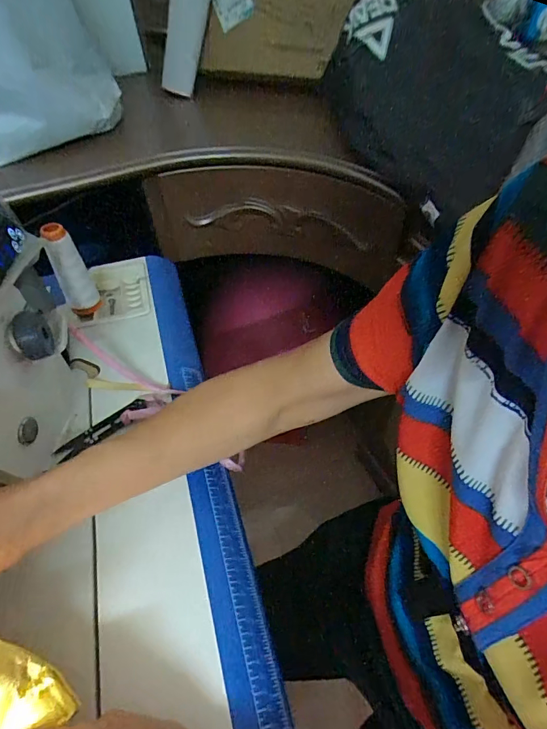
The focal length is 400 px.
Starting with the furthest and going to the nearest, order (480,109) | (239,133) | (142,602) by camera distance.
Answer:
(239,133) > (480,109) > (142,602)

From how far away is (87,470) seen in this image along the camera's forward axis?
29.5 cm

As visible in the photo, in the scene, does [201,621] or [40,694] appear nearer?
[40,694]

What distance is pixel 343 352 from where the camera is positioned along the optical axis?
1.025 feet

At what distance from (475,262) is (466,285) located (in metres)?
0.014

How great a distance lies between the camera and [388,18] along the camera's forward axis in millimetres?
569

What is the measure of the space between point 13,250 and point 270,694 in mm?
445

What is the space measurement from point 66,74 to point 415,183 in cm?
58.6

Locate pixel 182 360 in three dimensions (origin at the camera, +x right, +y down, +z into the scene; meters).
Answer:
(-0.112, -0.003, 0.497)

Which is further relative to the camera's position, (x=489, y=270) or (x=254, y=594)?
(x=254, y=594)

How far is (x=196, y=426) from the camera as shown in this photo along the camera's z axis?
0.333 meters

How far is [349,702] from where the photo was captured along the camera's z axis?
46.1 centimetres

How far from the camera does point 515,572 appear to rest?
24.6 centimetres

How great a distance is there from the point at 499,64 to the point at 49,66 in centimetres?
67.9

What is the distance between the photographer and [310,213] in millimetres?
733

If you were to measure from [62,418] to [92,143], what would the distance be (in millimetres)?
548

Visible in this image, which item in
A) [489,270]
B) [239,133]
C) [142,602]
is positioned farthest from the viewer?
[239,133]

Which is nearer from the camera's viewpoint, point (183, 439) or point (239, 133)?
point (183, 439)

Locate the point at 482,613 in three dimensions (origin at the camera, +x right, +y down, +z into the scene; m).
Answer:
(0.147, 0.175, 0.266)

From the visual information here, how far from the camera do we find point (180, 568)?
0.330 metres

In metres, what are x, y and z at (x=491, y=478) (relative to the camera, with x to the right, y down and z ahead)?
(0.144, 0.076, 0.256)

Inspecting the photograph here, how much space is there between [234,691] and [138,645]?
0.081 meters

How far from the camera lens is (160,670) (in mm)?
286
